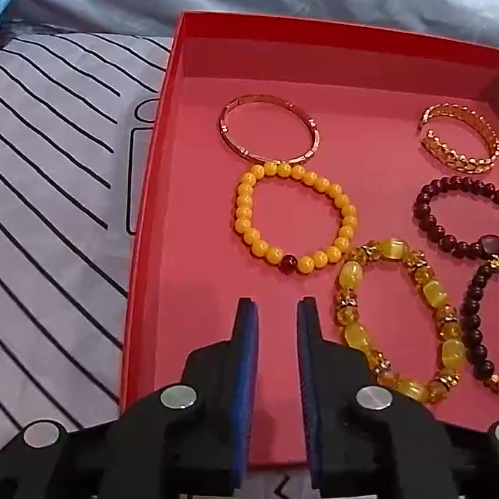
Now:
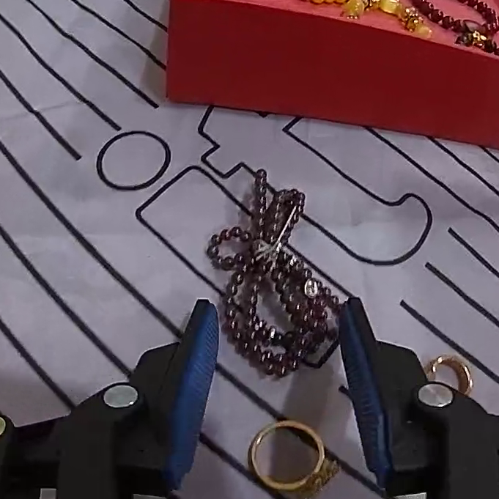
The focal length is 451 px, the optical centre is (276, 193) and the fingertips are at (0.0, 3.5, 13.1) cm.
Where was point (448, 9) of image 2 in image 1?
[462, 224]
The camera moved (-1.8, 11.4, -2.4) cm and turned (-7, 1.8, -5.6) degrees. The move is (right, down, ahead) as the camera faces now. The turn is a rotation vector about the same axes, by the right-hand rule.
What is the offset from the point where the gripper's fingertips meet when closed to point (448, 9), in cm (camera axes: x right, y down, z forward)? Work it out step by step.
Match in image 1: (462, 224)
Lens distortion: too large to triangulate
Depth ≈ 26.2 cm
Right of the camera ≈ 11.2 cm
Down from the camera ≈ -12.0 cm
Offset = (right, down, depth) - fingertips = (11.2, -12.0, 26.2) - (0.0, 3.5, 13.1) = (11.2, -15.5, 13.1) cm
Is that point where the fingertips would close? no
